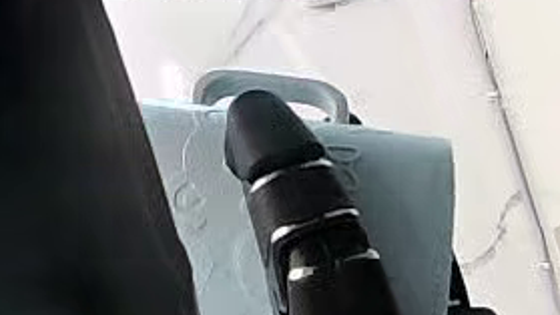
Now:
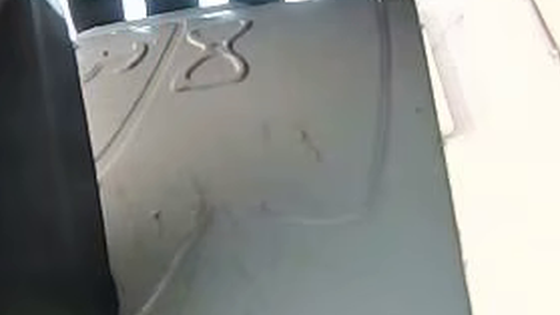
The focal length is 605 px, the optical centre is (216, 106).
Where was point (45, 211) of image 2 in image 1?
on the gripper
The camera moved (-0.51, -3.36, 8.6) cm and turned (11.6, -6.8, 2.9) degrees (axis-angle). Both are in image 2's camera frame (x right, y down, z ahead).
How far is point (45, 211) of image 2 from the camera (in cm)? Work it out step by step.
In image 1: it moves with the camera, so can't triangulate
Depth ≈ 5.9 cm
